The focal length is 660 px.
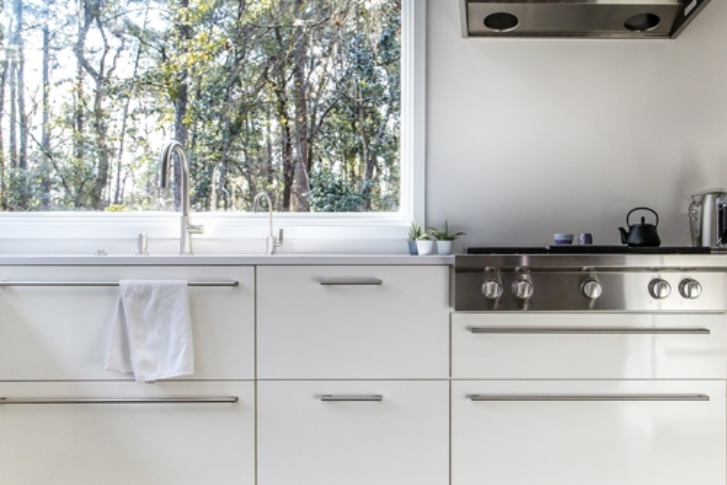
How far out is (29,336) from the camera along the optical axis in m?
2.15

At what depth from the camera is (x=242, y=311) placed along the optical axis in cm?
212

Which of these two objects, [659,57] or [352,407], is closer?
[352,407]

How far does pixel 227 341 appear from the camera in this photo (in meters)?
2.12

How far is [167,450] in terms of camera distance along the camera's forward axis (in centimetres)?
213

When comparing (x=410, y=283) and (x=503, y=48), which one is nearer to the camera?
(x=410, y=283)

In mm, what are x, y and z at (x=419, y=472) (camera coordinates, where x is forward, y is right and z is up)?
(2108, 181, -739)

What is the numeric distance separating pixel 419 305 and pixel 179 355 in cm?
77

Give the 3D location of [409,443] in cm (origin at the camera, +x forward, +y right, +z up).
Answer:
(211, 15, -65)

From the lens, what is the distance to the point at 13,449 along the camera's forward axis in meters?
2.15

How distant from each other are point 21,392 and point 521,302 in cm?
162

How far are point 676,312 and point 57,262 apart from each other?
1.98 m

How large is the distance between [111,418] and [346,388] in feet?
2.47

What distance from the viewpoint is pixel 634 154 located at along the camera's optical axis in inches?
101

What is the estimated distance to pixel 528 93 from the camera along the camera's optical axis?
260cm

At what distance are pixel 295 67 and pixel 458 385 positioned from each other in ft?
4.82

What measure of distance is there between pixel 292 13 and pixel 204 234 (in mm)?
983

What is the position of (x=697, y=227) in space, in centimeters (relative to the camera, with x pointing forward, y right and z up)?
(238, 124, 6)

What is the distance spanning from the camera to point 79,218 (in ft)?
8.94

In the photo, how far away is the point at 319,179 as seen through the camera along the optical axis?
8.99 ft

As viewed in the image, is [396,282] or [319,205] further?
[319,205]
